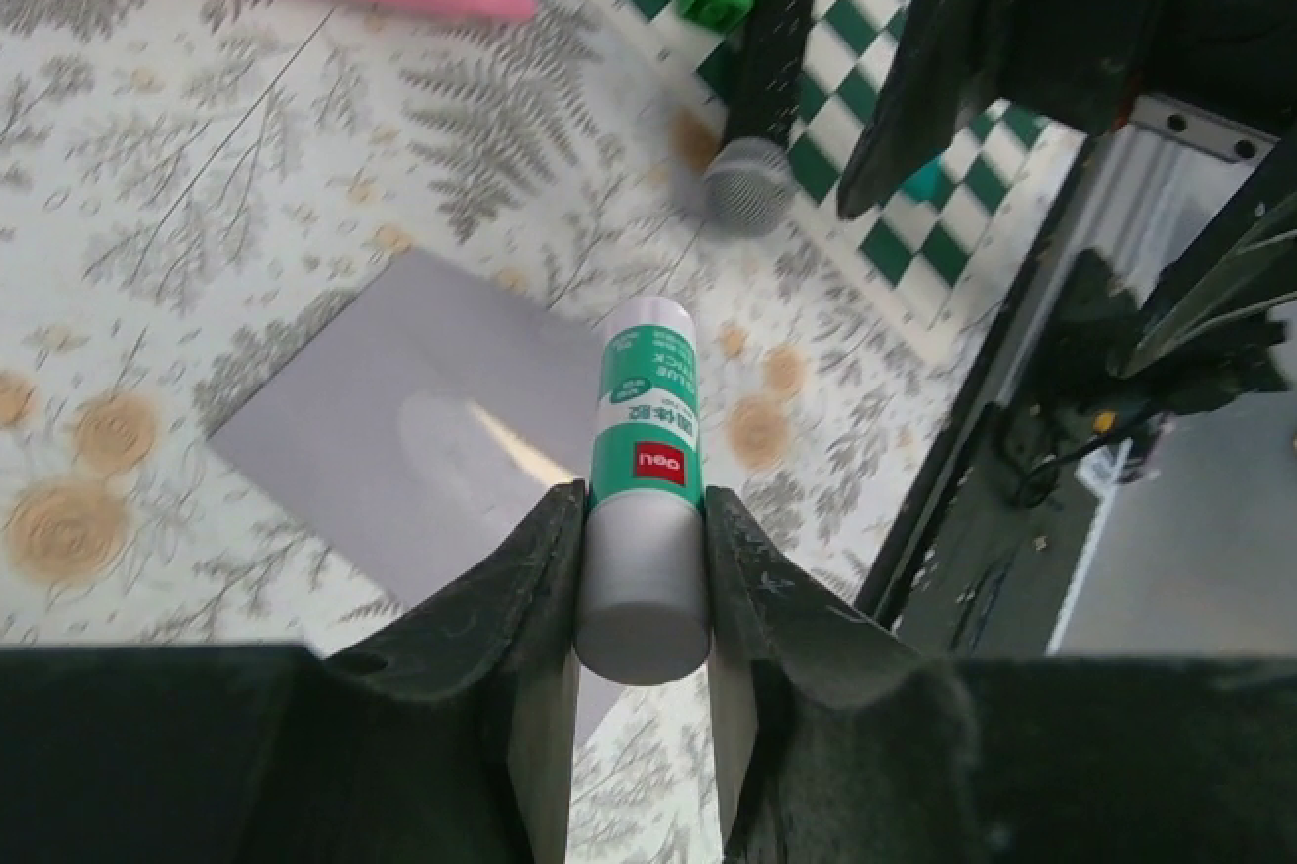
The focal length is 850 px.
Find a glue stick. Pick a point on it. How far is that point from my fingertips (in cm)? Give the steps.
Where the fingertips would meet: pixel (644, 506), depth ≈ 14.9 cm
Glue stick: pixel (643, 605), depth ≈ 12.0 cm
Forward = object depth − fingertip depth = 12.0 − 14.9 = -2.9 cm
Right of the fingertips ≈ 0.0 cm
Down from the fingertips ≈ 1.1 cm
Total distance = √(forward² + right² + down²) = √((-2.9)² + 0.0² + 1.1²) = 3.1 cm
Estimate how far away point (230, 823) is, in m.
0.03
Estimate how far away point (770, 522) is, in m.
0.48
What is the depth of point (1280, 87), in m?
0.23
